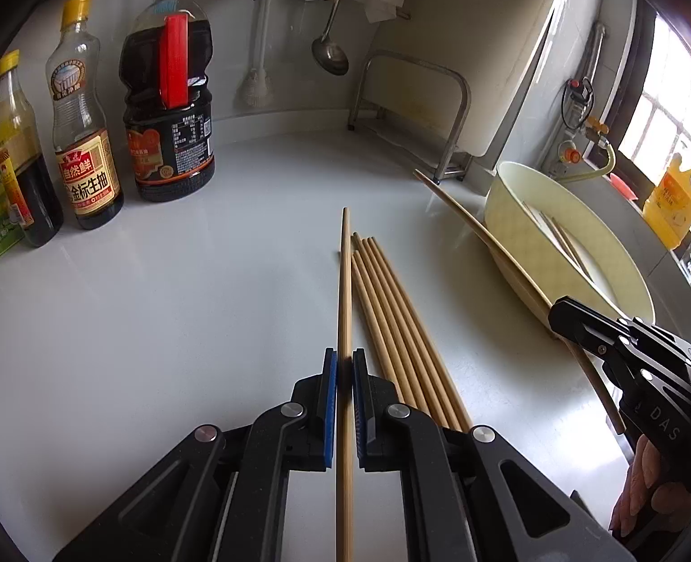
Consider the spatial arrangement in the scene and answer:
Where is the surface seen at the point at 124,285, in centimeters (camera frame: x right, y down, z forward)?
(-18.2, 0.3, 17.3)

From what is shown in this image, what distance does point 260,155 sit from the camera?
1.118 feet

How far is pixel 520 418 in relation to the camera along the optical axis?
162mm

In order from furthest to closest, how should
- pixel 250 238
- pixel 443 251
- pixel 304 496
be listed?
pixel 443 251 > pixel 250 238 > pixel 304 496

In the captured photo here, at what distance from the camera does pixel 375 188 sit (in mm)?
327

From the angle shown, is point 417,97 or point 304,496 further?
point 417,97

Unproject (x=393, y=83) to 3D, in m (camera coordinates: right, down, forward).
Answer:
(0.077, -0.316, 0.354)

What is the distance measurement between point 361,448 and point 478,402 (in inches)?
5.52

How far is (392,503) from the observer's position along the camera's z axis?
0.117 meters

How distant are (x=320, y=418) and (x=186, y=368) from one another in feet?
0.388

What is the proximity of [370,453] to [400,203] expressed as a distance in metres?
0.291

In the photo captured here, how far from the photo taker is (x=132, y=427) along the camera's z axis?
0.112m

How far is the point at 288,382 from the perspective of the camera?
0.158 m

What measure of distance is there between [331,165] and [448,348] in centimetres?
27.4

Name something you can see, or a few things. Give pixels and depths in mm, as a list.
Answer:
- big dark jug [169, 117]: 184 mm
- counter [187, 301]: 178 mm

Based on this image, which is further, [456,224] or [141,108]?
[456,224]

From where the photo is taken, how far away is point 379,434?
72 millimetres

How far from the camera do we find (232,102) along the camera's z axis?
323mm
